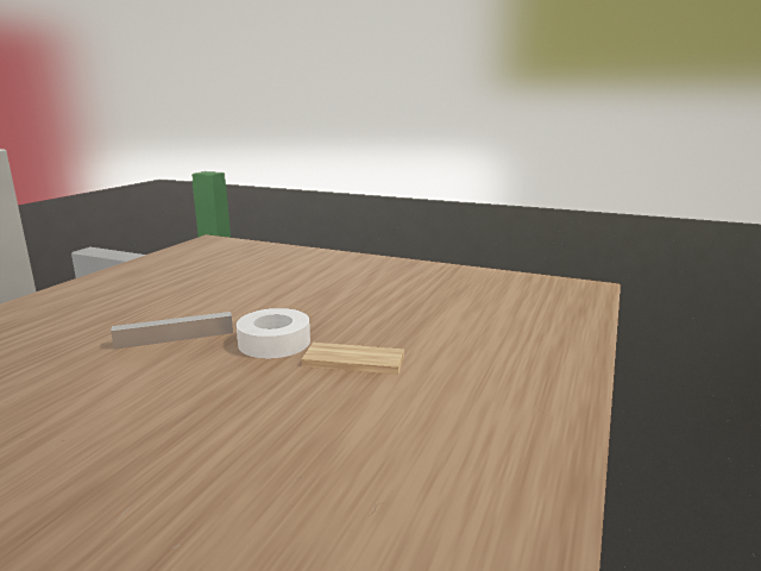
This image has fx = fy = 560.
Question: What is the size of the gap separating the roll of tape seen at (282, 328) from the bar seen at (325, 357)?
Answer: approx. 0.007m

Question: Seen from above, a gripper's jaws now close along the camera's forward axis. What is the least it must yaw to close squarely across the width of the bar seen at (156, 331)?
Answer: approx. 20°

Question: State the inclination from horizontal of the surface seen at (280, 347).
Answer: approx. 90°

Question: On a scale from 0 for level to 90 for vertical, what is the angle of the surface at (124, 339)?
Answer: approx. 90°

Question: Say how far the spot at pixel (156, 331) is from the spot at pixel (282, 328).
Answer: approx. 0.108m

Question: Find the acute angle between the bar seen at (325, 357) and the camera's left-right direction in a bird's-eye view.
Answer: approx. 10°

